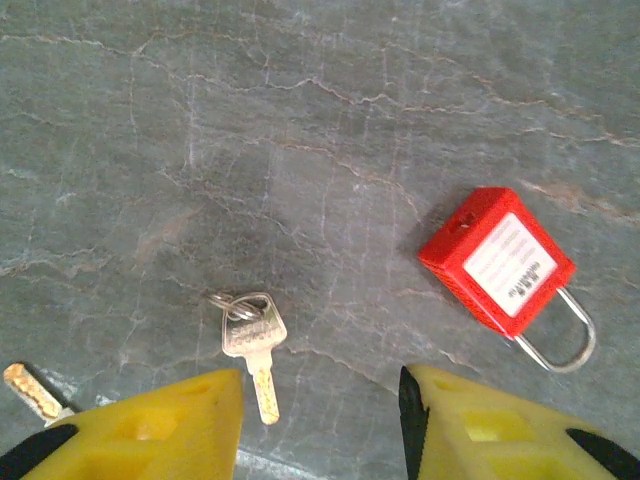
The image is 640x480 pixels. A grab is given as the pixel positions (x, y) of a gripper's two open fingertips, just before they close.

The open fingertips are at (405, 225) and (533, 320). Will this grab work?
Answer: Yes

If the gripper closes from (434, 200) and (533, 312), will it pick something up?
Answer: Yes

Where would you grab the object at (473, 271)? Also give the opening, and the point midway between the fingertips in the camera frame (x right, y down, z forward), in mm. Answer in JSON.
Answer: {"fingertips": [[440, 344], [532, 176]], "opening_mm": 77, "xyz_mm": [69, 8, 158]}

